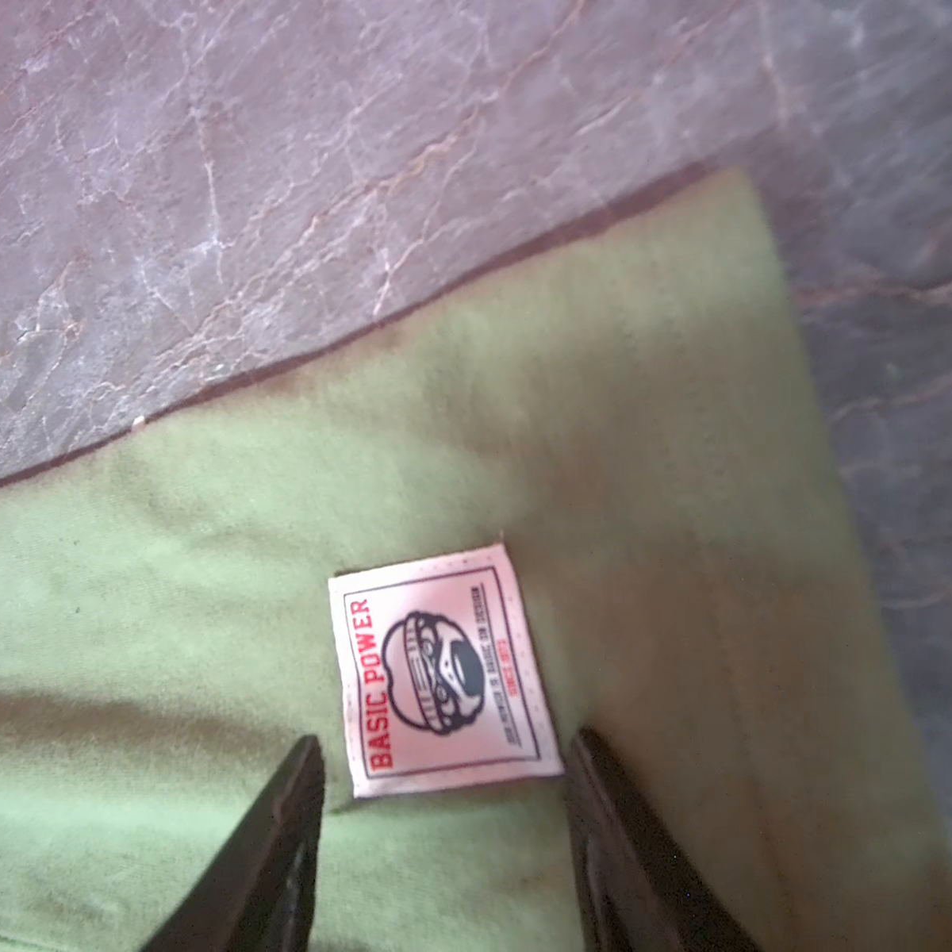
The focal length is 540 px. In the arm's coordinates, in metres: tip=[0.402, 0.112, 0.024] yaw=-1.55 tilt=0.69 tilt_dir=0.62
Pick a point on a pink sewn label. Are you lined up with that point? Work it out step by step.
Pink sewn label: pixel (439, 673)
Going straight down, the gripper lands at: (456, 745)
Gap right in the picture ≈ -0.004 m
Gap up in the picture ≈ 0.013 m
Picture right, in the arm's axes = (cos(yaw), sin(yaw)) = (cos(-1.55), sin(-1.55)) = (0.021, -1.000)
Picture up, in the arm's axes = (-sin(yaw), cos(yaw)) = (1.000, 0.021)
Move = gap right × picture right + gap up × picture up = -0.004 × (0.021, -1.000) + 0.013 × (1.000, 0.021) = (0.013, 0.004) m
Target = tip + move = (0.402, 0.112) + (0.013, 0.004) = (0.415, 0.116) m
Distance to move = √(0.013² + 0.004²) = 0.014 m
Lined up (within 0.02 m)? 0.014 < 0.02, so yes
